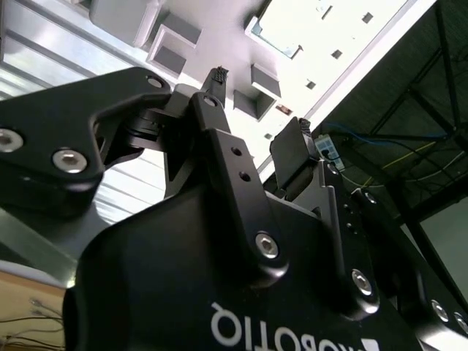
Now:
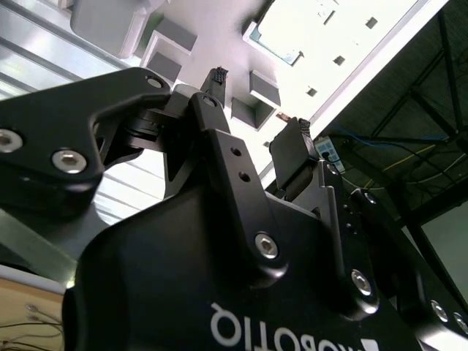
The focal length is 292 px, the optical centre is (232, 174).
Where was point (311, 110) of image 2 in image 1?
[310, 102]
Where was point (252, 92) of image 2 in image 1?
[254, 84]
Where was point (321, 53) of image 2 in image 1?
[320, 47]
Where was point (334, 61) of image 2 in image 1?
[332, 54]
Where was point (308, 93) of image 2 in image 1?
[307, 86]
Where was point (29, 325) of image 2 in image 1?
[33, 320]
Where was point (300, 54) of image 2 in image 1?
[300, 48]
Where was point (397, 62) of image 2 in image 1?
[396, 60]
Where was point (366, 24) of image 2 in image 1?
[362, 19]
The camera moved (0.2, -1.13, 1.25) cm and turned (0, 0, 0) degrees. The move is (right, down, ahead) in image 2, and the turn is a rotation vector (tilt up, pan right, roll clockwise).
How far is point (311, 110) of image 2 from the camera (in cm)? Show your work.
In image 1: (310, 102)
Lens distortion: small
Without the rotation = (310, 102) rotated by (0, 0, 0) degrees = (310, 102)
Disparity in y = 102 - 110 = -8 px, too small to triangulate
Estimated depth ≈ 31.9 cm
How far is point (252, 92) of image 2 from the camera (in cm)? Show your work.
In image 1: (254, 84)
Lens distortion: small
Without the rotation = (254, 84) rotated by (0, 0, 0) degrees = (254, 84)
Disparity in y = 84 - 92 = -8 px, too small to triangulate
Estimated depth ≈ 26.0 cm
